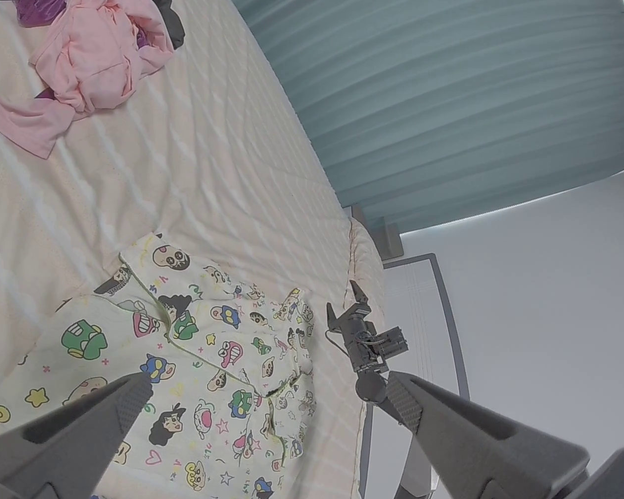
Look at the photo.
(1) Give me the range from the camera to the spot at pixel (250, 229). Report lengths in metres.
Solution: 0.564 metres from the camera.
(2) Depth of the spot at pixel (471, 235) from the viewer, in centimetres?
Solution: Maybe 166.9 centimetres.
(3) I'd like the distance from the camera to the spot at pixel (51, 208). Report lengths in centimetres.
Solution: Approximately 19.2 centimetres.
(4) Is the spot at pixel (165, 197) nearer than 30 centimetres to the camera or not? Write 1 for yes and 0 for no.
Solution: 0
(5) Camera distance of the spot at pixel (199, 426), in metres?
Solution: Estimated at 0.303 metres.
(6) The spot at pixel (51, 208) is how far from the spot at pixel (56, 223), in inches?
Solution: Approximately 0.8 inches.
